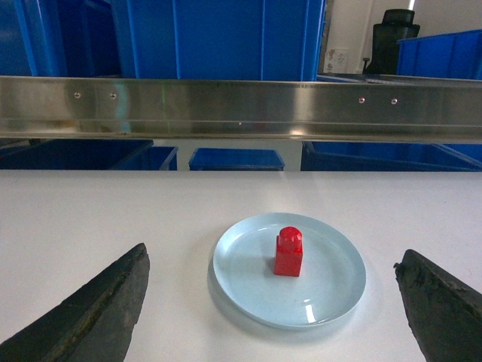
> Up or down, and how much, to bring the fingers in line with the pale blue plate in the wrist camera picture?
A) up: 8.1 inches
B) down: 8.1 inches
B)
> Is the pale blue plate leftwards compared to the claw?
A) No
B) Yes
A)
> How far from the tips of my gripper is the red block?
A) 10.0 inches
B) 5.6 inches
A)
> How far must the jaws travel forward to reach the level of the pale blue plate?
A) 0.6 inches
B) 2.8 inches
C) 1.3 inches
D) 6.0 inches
D)
